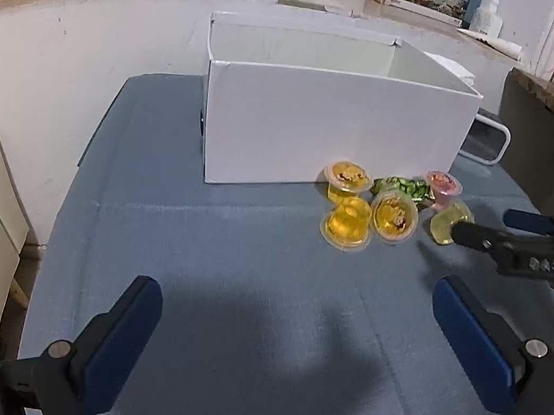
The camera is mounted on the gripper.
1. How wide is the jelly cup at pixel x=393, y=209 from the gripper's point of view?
Approx. 0.042 meters.
